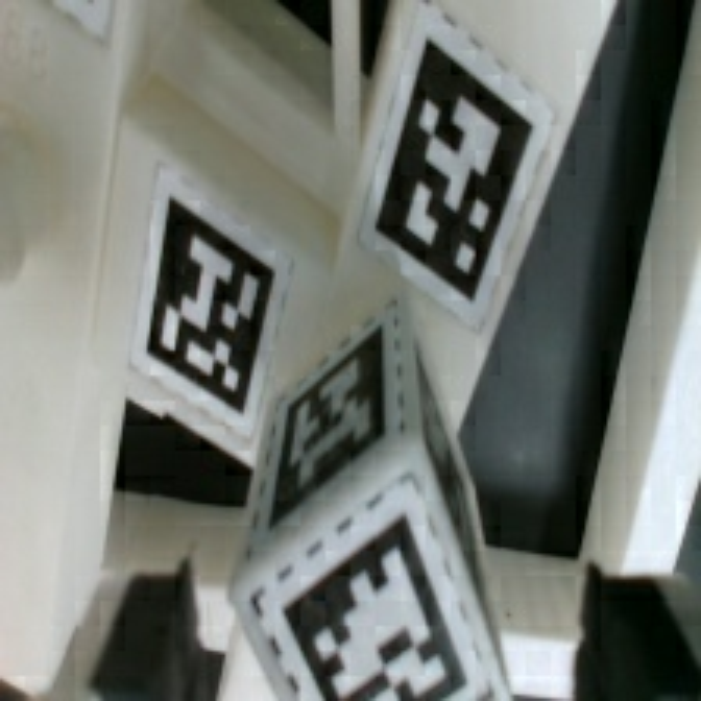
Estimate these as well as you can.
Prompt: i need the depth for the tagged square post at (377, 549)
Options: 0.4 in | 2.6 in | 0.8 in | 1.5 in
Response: 2.6 in

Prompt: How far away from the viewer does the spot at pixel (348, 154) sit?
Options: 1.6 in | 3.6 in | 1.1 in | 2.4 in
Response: 3.6 in

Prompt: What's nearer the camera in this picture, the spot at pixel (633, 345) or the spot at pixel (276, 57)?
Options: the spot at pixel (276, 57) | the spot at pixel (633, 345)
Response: the spot at pixel (276, 57)

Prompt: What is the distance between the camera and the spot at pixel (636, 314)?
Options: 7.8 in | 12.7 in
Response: 7.8 in

